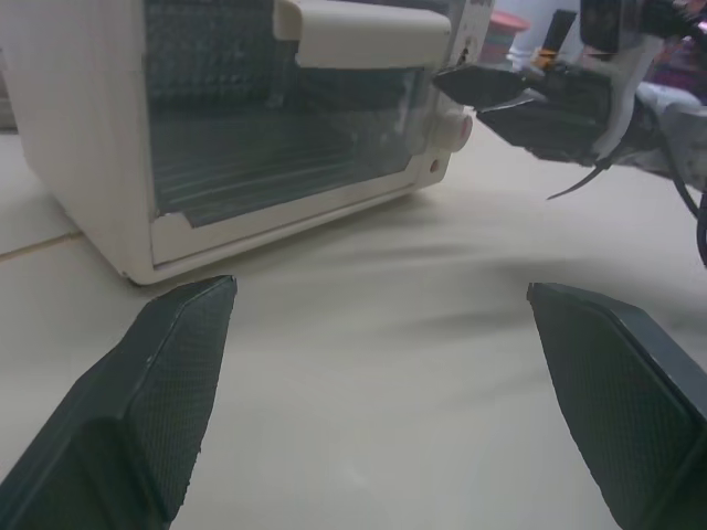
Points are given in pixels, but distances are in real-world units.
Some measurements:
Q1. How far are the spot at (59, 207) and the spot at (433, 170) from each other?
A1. Close to 0.309 m.

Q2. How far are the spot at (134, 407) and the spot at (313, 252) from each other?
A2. Close to 0.269 m.

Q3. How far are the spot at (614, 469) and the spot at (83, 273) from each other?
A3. Close to 0.292 m.

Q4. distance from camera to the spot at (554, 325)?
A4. I'd say 0.091 m.

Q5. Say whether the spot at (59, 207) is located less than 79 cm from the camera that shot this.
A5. Yes

